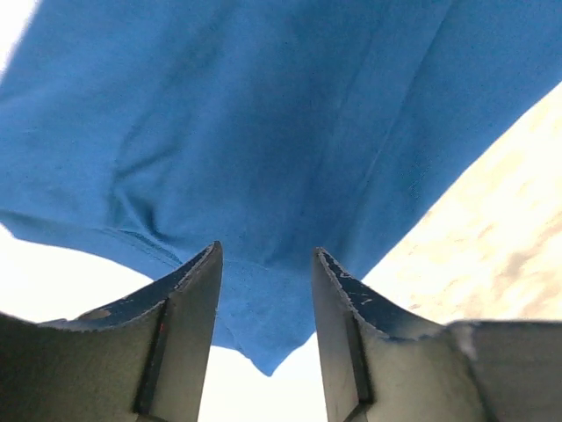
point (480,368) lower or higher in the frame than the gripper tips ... lower
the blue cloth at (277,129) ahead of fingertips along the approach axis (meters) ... 0.06
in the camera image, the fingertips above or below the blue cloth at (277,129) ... below
